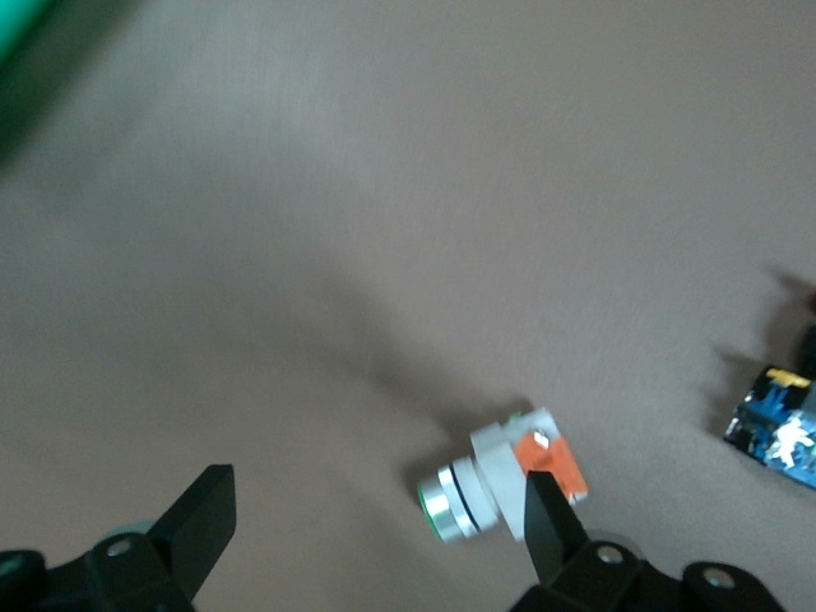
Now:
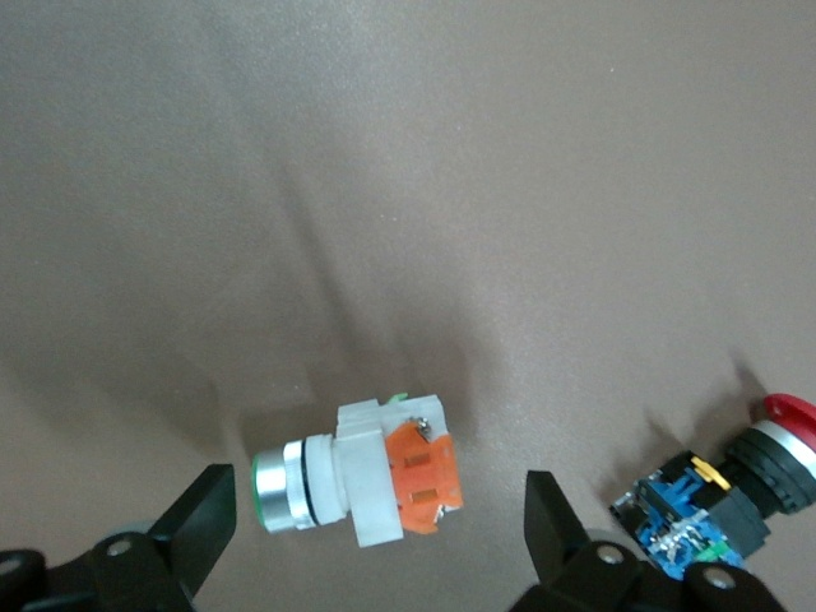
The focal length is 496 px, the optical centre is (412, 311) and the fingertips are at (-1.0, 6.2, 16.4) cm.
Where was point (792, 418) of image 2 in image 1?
out of view
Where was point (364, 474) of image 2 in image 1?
[505, 482]
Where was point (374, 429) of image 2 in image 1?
[503, 444]
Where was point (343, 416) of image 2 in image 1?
[475, 439]
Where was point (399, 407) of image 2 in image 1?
[518, 423]
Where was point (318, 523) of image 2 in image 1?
[480, 529]
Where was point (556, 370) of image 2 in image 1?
[621, 347]
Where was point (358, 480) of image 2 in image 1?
[502, 487]
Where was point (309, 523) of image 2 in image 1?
[473, 531]
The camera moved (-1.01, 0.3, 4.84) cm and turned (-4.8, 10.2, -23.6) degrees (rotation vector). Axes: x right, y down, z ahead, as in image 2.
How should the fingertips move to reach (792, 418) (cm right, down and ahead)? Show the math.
Match in image 1: out of view, so can't triangulate
Depth by eye ≈ 17.5 cm
Right of the camera ≈ 13.6 cm
Down from the camera ≈ 3.8 cm
From the fingertips = (right, down, depth) − fingertips = (13.6, 3.8, 17.5) − (-1.0, 6.2, 16.4) = (14.6, -2.4, 1.1) cm
Between the fingers? no
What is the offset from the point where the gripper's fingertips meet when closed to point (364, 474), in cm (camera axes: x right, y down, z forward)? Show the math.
Match in image 1: (505, 482)
Lens distortion: small
Corrected for the turn = (505, 482) rotated by (4.8, -10.2, 23.6) degrees = (352, 441)
Disparity in y = 441 − 474 = -33 px
Pixels from centre = 441 − 311 = 130 px
Depth = (focal length × move down − pixels from centre × move ahead) / disparity = (496 × 0.3 − 130 × 4.84) / (-33) = (148.8 − 629.2) / (-33) = -480.4 / (-33) = 14.6 cm
Right of the camera = (x − centre x) × depth / focal length = (364 − 412) × 14.6 / 496 = -1.4 cm
Down from the camera = (y − centre y) × depth / focal length = (474 − 311) × 14.6 / 496 = 4.8 cm
From the fingertips = (right, down, depth) − fingertips = (-1.4, 4.8, 14.6) − (-1.0, 6.2, 16.4) = (-0.4, -1.4, -1.8) cm
Between the fingers? maybe
